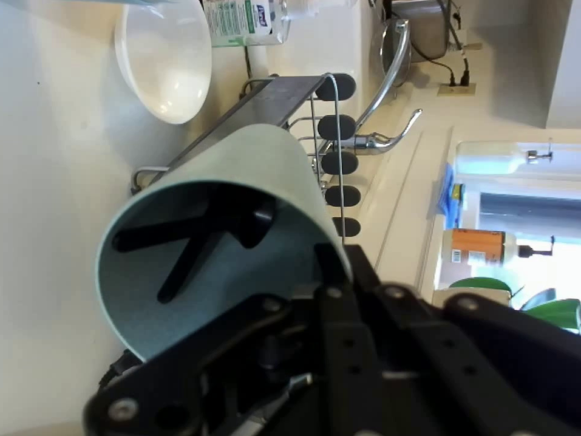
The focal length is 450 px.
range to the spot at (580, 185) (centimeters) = 102
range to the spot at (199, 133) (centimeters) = 51
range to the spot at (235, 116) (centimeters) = 47
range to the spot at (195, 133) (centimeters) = 50
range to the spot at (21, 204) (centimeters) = 31
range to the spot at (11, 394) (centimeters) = 32
